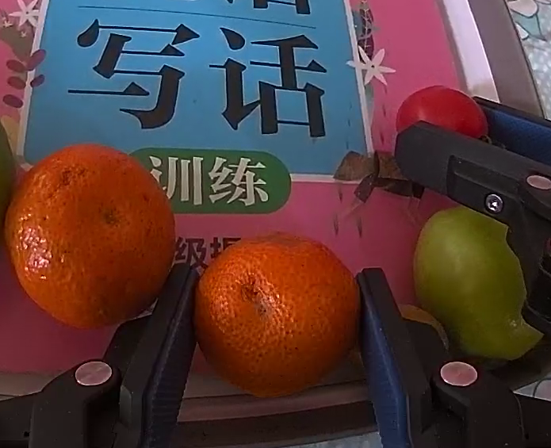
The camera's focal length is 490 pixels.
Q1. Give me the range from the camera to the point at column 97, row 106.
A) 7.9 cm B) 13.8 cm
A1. B

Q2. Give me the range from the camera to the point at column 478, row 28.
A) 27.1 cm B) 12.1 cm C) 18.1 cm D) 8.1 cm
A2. C

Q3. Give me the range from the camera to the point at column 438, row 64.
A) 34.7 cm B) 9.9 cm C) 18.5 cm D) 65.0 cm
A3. C

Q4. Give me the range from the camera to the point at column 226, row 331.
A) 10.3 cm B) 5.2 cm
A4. A

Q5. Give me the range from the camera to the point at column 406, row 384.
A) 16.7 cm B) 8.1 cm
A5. B

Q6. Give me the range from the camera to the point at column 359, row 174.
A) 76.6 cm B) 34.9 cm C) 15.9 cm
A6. C

